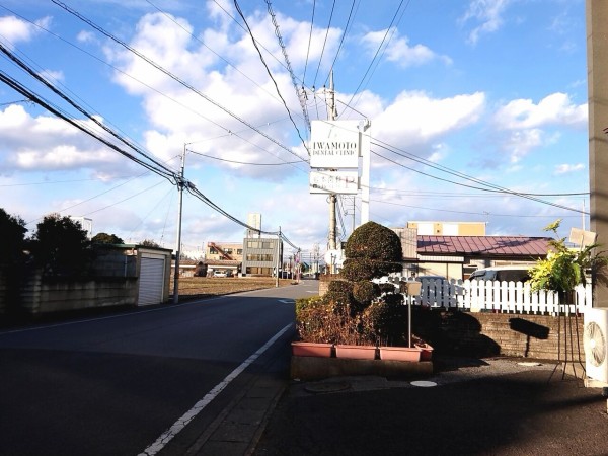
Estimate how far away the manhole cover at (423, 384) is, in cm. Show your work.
Edge pixels: (410, 383), (437, 384)
Real size ~ 41.0 cm
Size in pixels = sqrt((437 - 410)**2 + (384 - 383)**2) = 27 px
Focal length ~ 490 px
Depth = focal length * real size / size in pixels = 490 * 41.0 / 27 = 744.1 cm
